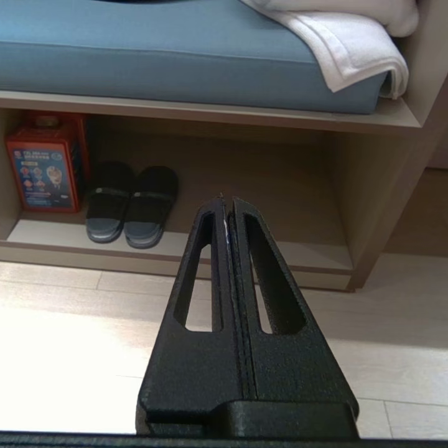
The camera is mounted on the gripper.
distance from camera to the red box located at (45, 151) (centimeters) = 87.3
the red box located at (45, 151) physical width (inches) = 6.0
